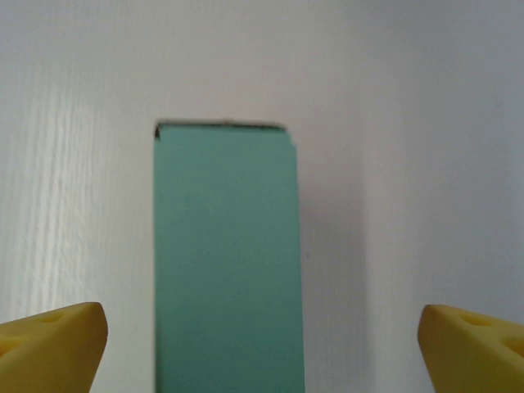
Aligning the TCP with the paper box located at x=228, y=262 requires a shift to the left.
